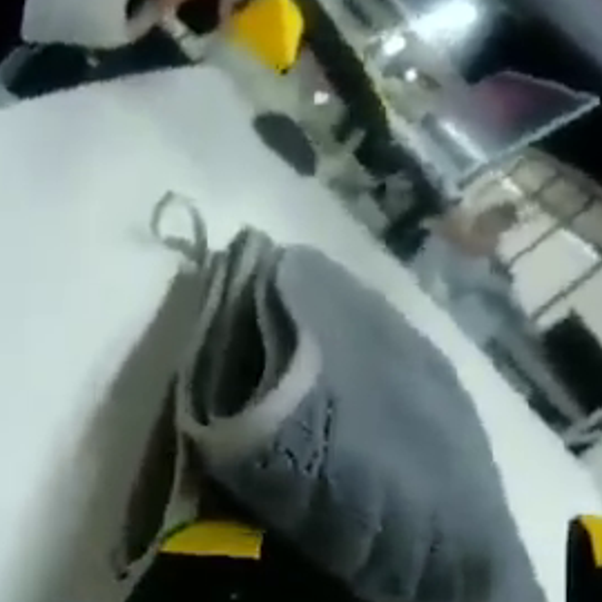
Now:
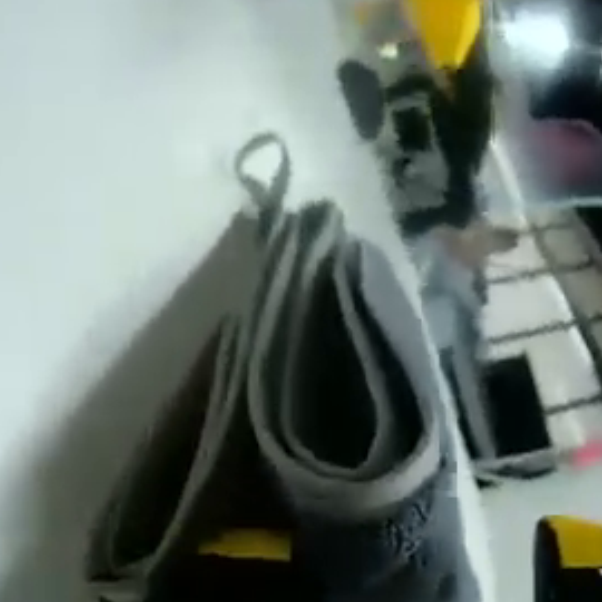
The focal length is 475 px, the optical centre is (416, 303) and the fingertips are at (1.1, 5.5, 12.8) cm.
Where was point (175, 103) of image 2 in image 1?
[92, 206]
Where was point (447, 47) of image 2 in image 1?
[280, 58]
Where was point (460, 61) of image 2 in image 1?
[292, 62]
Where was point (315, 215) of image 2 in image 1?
[238, 244]
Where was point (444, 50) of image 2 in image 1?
[279, 61]
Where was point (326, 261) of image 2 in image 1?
[252, 277]
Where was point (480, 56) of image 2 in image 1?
[349, 55]
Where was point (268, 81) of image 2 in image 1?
[179, 160]
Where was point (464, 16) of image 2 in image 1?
[284, 27]
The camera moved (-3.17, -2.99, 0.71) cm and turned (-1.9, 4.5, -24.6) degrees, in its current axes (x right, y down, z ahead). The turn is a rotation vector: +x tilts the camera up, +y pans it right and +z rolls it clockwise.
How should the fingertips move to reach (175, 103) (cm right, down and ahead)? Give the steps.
Match in image 1: (92, 206)
Lens distortion: too large to triangulate
Estimated depth ≈ 14.2 cm
Right of the camera ≈ -8.6 cm
Down from the camera ≈ -7.1 cm
From the fingertips = (right, down, depth) - fingertips = (-8.6, -7.1, 14.2) - (1.1, 5.5, 12.8) = (-9.7, -12.6, 1.4) cm
Between the fingers? no
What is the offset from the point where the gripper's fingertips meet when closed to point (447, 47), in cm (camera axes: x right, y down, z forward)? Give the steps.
Match in image 1: (280, 58)
Lens distortion: too large to triangulate
Estimated depth ≈ 15.4 cm
Right of the camera ≈ 1.1 cm
Down from the camera ≈ -9.3 cm
From the fingertips = (right, down, depth) - fingertips = (1.1, -9.3, 15.4) - (1.1, 5.5, 12.8) = (0.0, -14.8, 2.6) cm
Between the fingers? no
